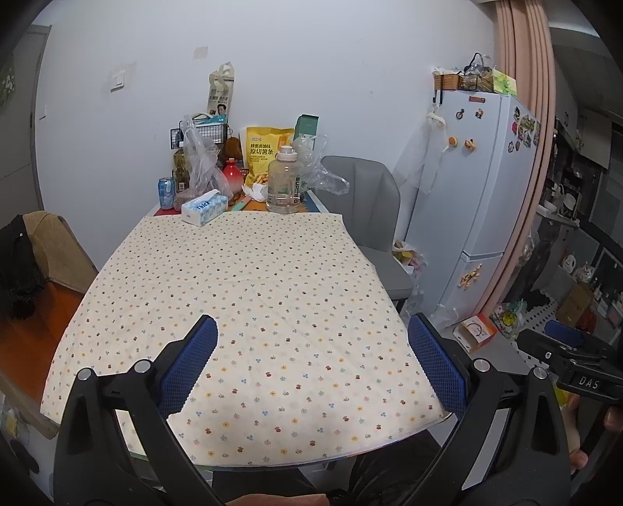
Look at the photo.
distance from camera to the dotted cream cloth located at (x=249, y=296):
447 mm
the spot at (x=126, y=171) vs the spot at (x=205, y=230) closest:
the spot at (x=205, y=230)
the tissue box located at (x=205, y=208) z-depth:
662 mm
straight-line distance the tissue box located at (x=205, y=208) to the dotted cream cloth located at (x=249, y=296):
364 mm
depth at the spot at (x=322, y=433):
237 mm
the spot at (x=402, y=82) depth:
1042 mm
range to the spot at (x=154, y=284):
426 mm
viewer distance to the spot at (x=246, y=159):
1036 mm
